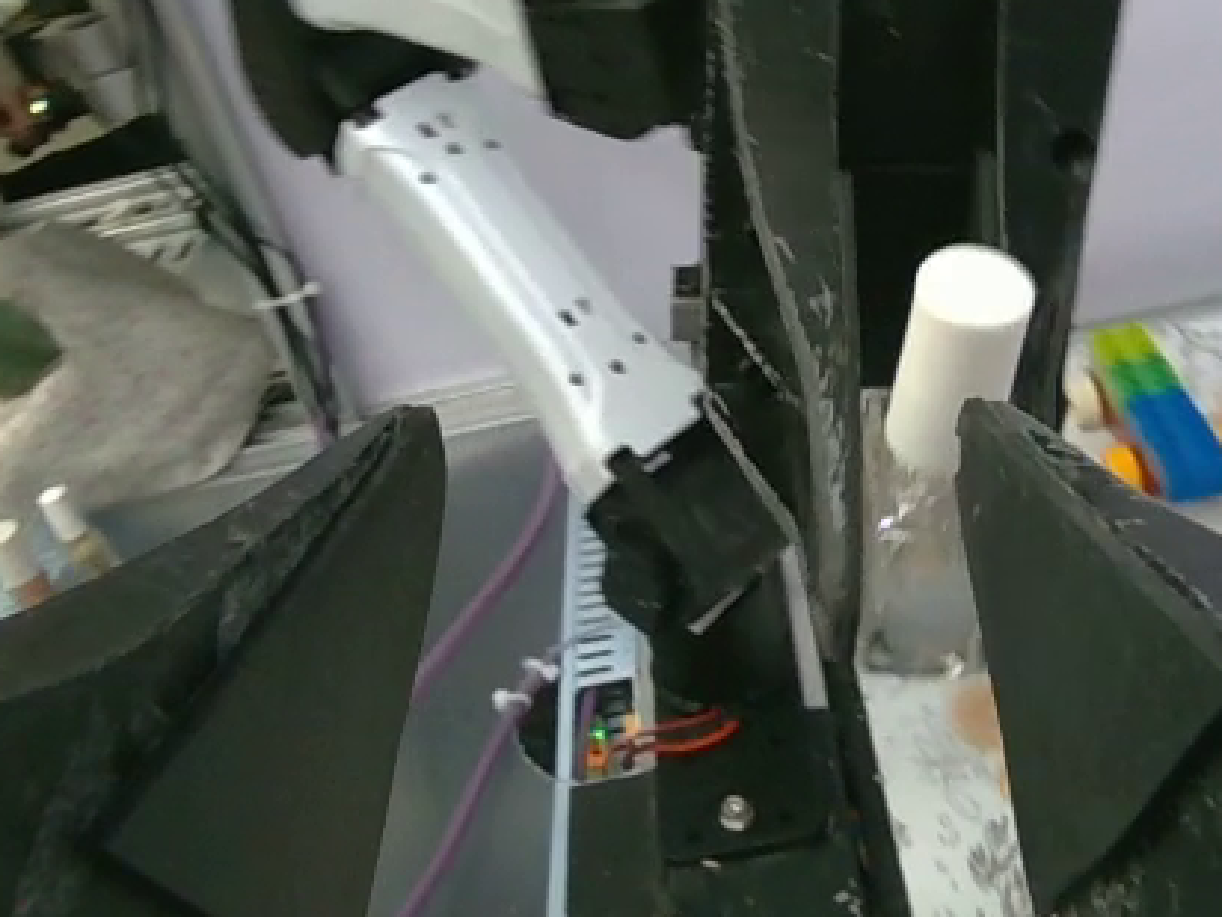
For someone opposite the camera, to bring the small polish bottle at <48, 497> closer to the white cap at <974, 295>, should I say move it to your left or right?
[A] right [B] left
[B] left
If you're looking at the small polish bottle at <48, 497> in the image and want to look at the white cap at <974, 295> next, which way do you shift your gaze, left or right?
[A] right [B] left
[A] right
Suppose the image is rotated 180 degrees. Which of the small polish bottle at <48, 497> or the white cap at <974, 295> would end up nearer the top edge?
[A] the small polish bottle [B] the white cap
[A] the small polish bottle
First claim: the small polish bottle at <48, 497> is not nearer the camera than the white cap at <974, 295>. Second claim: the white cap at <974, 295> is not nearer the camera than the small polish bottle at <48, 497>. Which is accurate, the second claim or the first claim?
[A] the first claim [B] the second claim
[A] the first claim
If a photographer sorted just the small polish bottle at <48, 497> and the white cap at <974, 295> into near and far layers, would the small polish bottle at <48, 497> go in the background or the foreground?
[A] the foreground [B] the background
[B] the background
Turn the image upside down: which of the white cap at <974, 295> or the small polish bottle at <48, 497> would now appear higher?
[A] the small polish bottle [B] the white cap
[A] the small polish bottle
